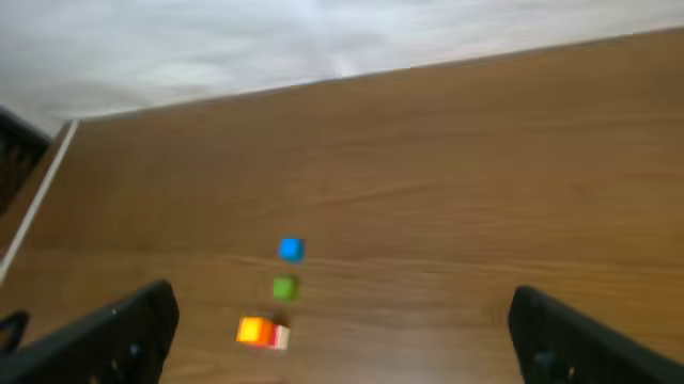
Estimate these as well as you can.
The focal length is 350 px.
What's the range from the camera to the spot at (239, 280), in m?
0.537 metres from the camera.
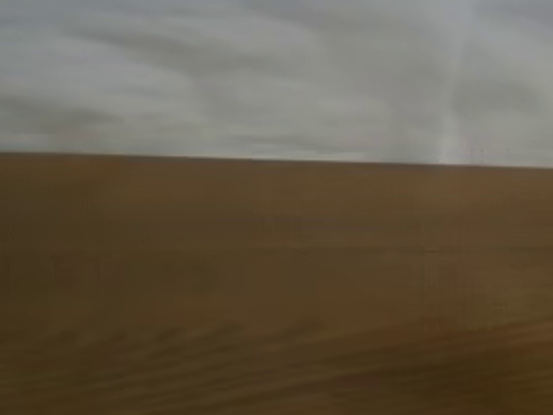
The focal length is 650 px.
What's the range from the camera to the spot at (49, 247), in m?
0.482 metres from the camera.
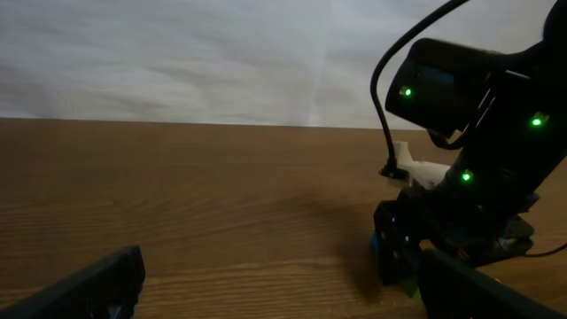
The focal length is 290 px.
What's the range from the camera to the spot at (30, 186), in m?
0.376 metres from the camera.
